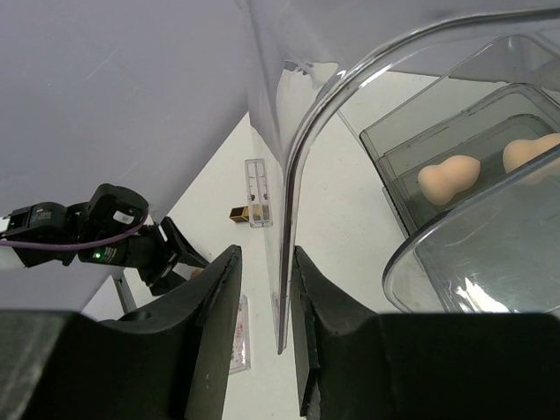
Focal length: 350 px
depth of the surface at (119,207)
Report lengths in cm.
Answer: 48.0 cm
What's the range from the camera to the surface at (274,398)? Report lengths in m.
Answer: 0.463 m
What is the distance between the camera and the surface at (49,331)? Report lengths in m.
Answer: 0.032 m
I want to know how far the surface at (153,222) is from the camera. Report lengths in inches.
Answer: 23.5 in
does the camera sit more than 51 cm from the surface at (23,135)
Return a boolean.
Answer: True
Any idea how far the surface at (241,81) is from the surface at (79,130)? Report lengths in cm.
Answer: 40.4 cm
